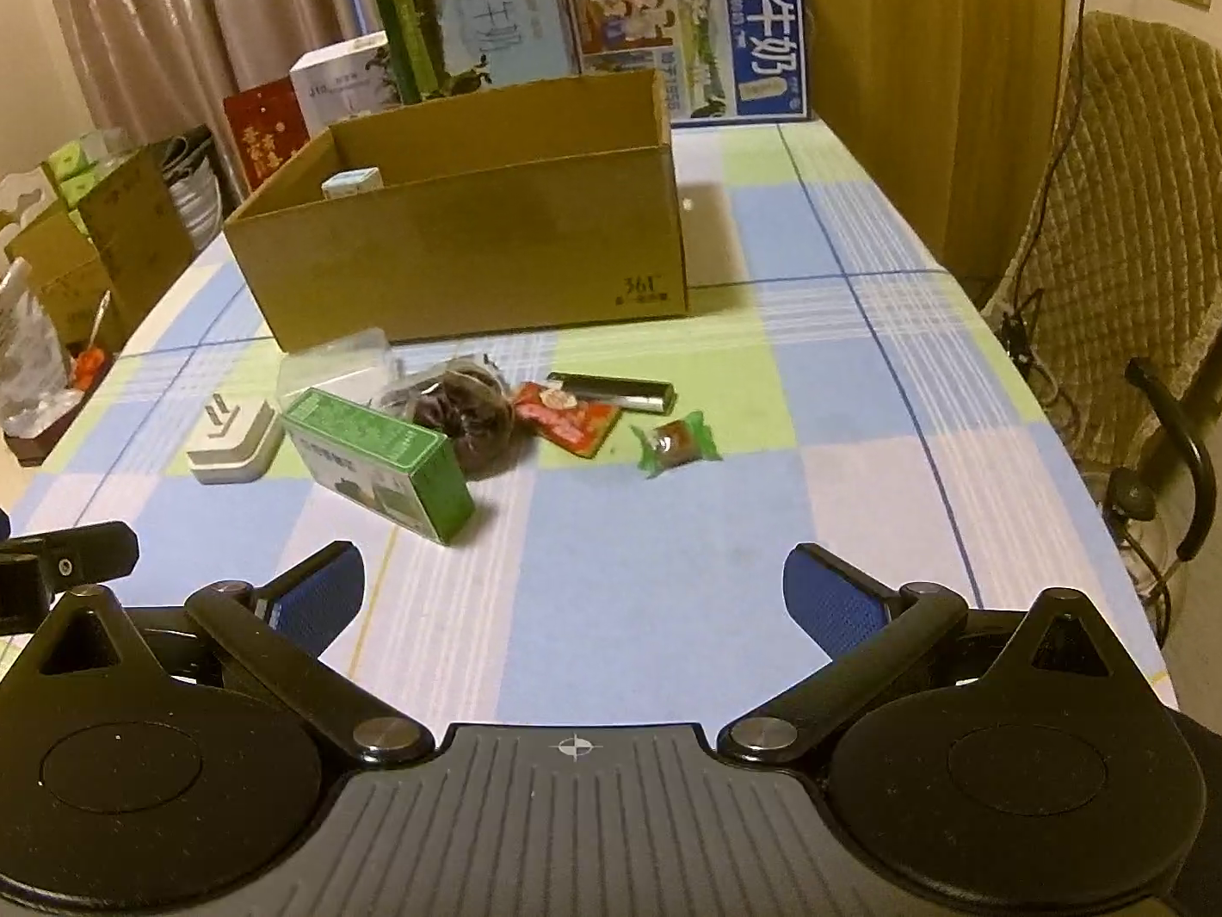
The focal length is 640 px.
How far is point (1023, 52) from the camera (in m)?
0.703
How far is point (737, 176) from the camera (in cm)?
62.3
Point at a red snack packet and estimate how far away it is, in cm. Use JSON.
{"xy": [577, 424], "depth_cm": 38.0}
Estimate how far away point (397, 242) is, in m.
0.428
